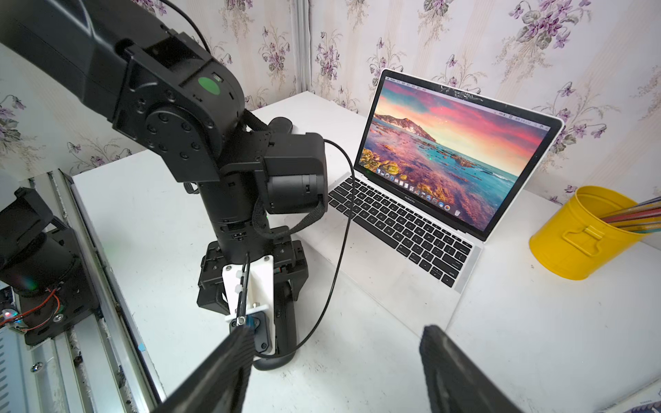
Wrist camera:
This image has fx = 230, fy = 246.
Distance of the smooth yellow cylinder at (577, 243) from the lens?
13.5 inches
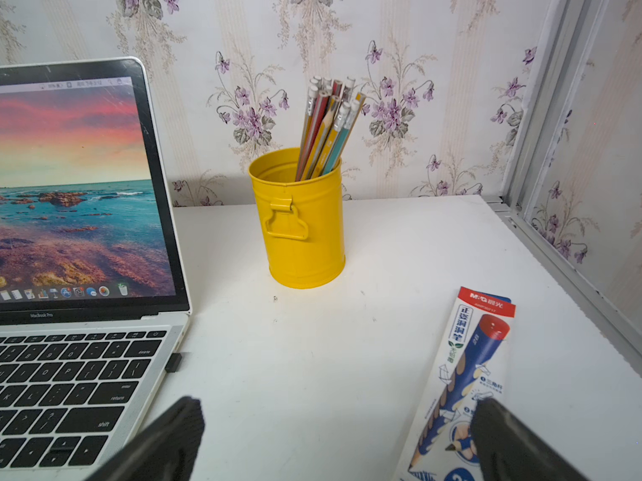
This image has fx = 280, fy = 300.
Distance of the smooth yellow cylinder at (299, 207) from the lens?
9.9 inches
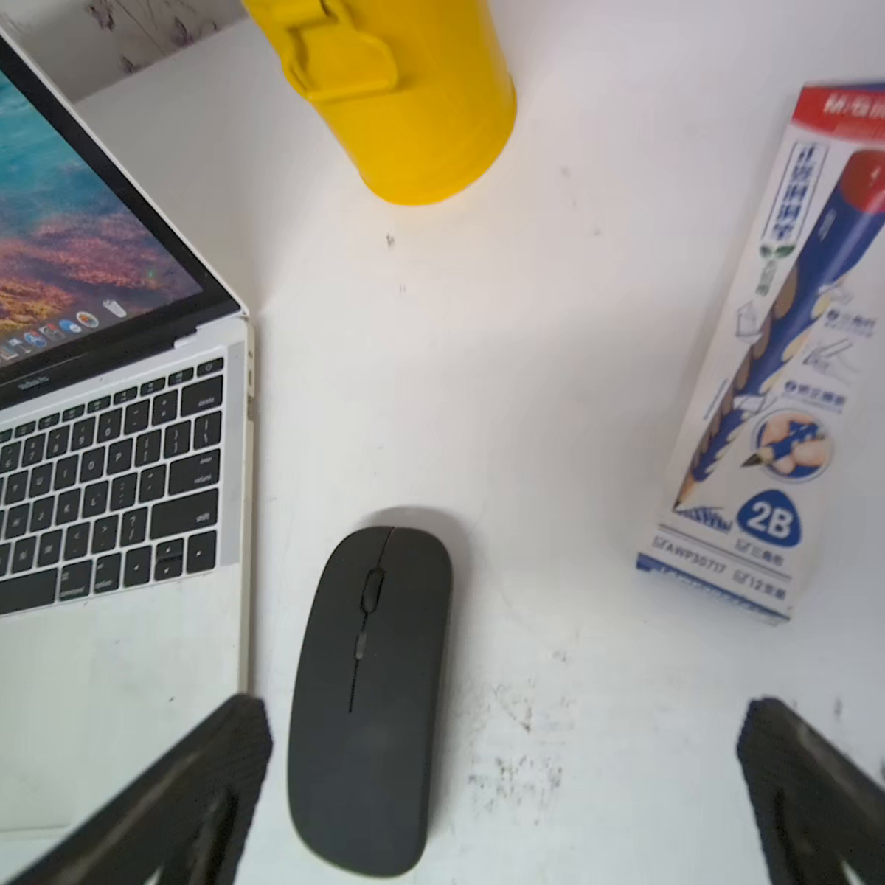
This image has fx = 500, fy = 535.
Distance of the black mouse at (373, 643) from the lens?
6.9 inches
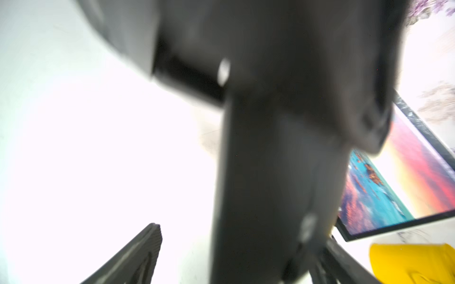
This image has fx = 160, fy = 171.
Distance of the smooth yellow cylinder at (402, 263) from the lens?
12.1 inches
